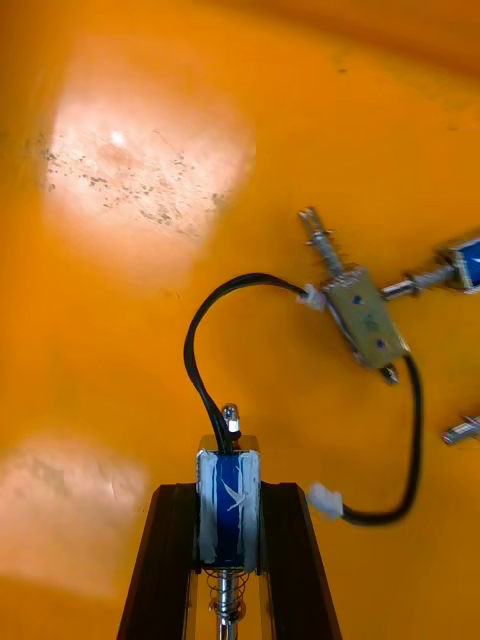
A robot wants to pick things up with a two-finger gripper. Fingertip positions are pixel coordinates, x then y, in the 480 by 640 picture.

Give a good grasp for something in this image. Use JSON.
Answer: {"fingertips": [[289, 313], [393, 257]]}

